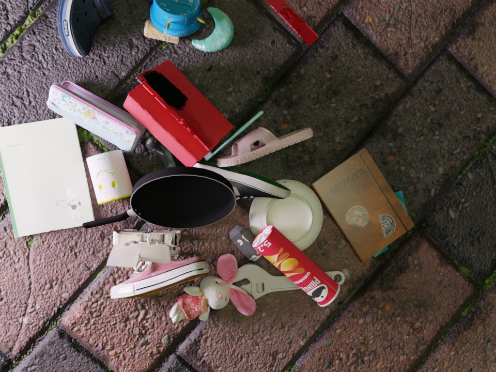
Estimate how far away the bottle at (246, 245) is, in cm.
111.8
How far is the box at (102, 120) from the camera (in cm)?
105.6
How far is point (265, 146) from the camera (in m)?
1.060
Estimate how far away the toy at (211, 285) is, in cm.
109.3
